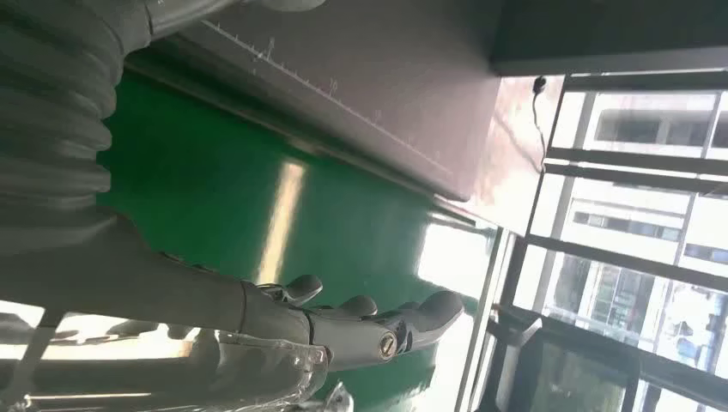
less depth (the spot at pixel (496,45) vs the spot at pixel (343,48)) ... the spot at pixel (343,48)
the spot at pixel (355,27) depth from viewpoint ... 24 cm
the spot at pixel (409,38) → the spot at pixel (496,45) length ... 16 cm
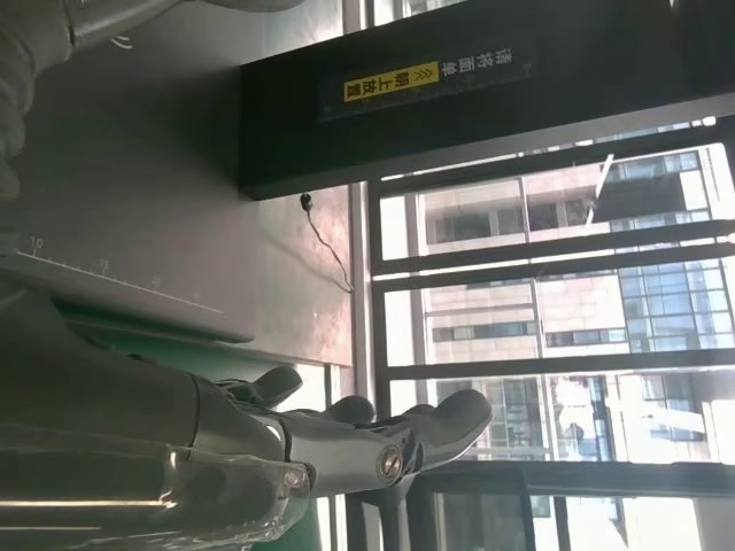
less depth (the spot at pixel (495,129) vs the spot at pixel (300,76)) ... the spot at pixel (495,129)
the spot at pixel (214,307) depth from viewpoint ... 43 cm
the spot at pixel (47,262) → the spot at pixel (83,155) length ... 8 cm
